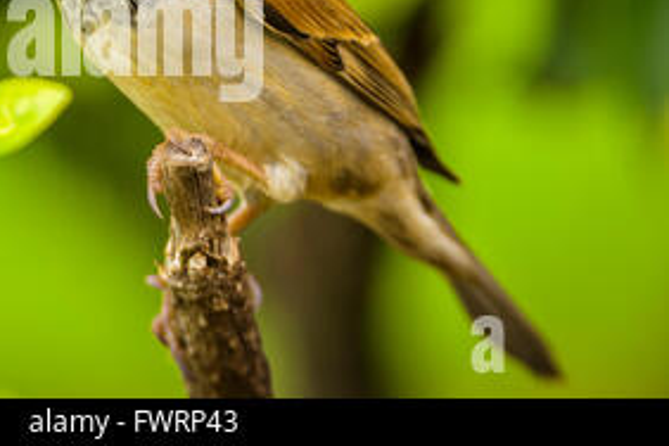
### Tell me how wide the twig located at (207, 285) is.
1.5 centimeters

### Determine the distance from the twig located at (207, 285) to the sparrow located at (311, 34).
6.7 centimeters

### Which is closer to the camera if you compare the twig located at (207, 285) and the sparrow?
The twig

